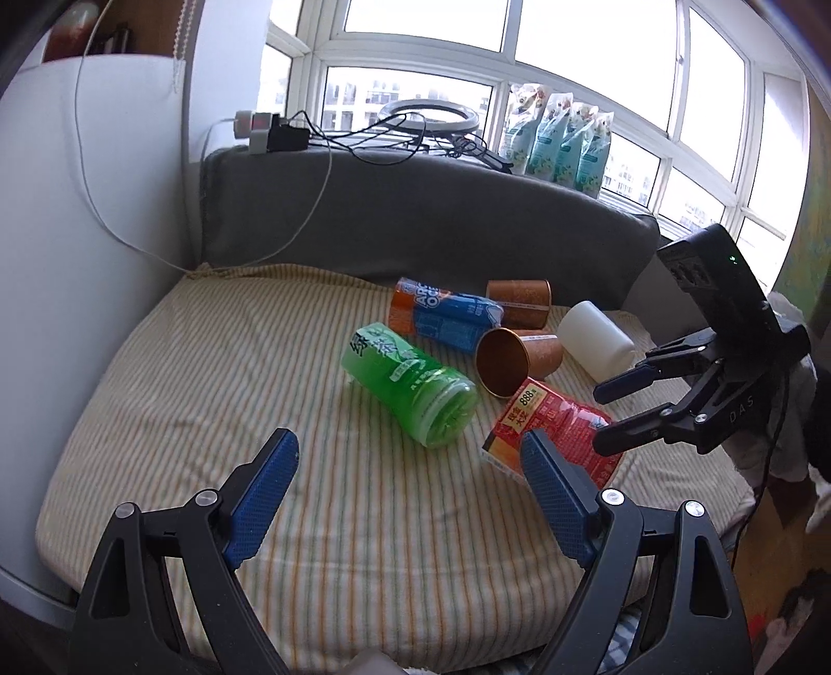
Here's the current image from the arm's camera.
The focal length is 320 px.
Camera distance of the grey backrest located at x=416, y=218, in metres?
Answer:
Close to 0.449 metres.
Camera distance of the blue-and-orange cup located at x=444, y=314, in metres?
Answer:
Close to 0.338 metres.
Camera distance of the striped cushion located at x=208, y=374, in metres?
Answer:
Close to 0.281 metres.
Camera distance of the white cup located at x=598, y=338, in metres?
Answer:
Close to 0.335 metres.
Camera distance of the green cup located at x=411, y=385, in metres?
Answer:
Close to 0.239 metres.
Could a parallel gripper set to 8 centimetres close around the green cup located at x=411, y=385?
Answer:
yes
